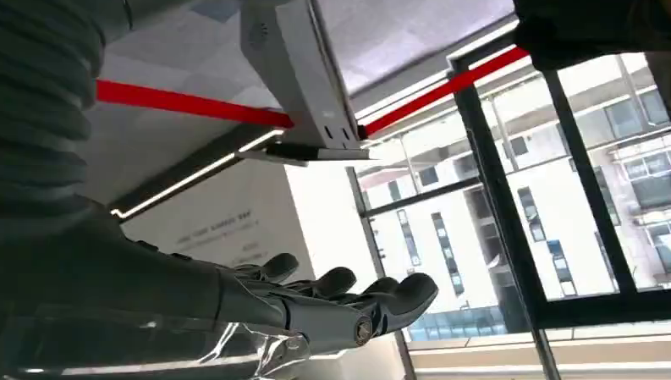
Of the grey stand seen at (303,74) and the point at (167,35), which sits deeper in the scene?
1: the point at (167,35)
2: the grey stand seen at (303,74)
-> 1: the point at (167,35)
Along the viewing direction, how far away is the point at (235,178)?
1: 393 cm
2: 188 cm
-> 1: 393 cm
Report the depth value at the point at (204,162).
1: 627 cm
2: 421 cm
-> 2: 421 cm
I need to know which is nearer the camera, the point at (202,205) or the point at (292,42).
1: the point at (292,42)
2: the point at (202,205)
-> 1: the point at (292,42)
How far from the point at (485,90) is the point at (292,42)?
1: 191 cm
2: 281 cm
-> 2: 281 cm
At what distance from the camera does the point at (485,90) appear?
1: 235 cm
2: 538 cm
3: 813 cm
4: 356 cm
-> 4: 356 cm
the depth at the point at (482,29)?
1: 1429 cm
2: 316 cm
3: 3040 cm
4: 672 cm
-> 2: 316 cm
